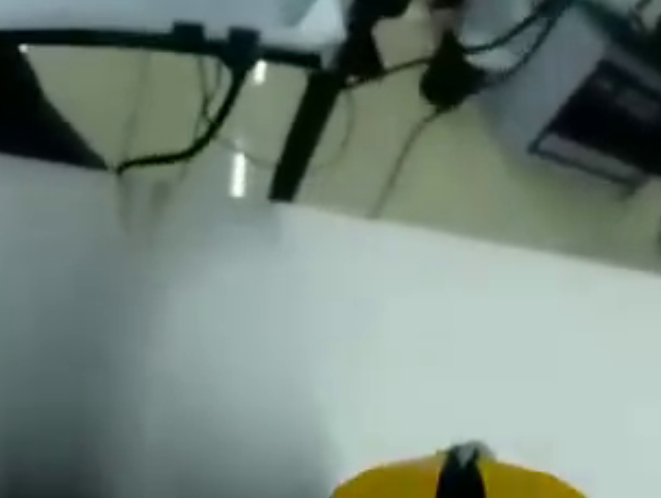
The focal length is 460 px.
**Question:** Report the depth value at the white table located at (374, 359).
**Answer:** I'd estimate 0.253 m.

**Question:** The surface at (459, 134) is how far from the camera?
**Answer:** Looks like 1.977 m.

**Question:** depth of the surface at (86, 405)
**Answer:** Around 0.186 m.

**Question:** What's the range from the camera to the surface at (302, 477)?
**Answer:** Somewhere near 0.201 m.

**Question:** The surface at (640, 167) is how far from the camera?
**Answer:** It's 1.957 m away.

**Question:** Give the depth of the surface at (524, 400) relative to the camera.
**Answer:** 0.267 m.

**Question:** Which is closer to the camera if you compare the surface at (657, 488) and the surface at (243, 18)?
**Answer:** Pretty sure it's the surface at (243, 18).

